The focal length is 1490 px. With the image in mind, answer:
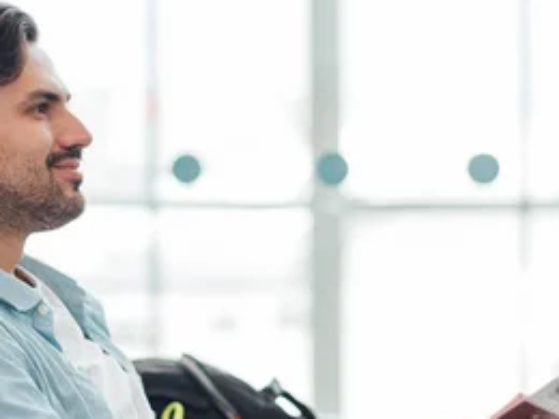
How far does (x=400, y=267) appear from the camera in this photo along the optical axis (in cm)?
328

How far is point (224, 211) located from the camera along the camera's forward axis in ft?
10.8

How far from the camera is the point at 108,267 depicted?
131 inches

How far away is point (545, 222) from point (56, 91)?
1.62m

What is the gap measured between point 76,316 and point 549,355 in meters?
1.51

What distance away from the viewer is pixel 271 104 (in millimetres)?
3287

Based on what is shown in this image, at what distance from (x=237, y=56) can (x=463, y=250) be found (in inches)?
25.7

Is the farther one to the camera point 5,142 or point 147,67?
point 147,67

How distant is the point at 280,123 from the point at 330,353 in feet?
1.70

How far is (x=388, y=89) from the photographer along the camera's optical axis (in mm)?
3267

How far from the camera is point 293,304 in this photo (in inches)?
130

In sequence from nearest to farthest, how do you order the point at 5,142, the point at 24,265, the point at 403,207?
the point at 5,142
the point at 24,265
the point at 403,207

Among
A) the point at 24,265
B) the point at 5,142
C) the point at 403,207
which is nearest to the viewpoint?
the point at 5,142

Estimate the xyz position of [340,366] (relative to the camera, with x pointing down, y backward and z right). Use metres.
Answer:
(0.35, -3.29, 0.13)

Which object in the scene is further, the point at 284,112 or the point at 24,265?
the point at 284,112

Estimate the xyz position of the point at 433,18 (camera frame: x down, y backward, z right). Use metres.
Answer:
(-0.41, -3.26, 0.33)

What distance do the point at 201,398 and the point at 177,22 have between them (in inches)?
38.4

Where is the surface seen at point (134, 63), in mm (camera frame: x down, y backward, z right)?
(-326, -3313, -324)

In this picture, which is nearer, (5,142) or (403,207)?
(5,142)

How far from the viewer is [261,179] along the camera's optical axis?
10.8 ft

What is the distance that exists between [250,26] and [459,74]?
1.53 ft

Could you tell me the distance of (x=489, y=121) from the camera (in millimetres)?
3262

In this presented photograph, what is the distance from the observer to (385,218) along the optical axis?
3.27 metres
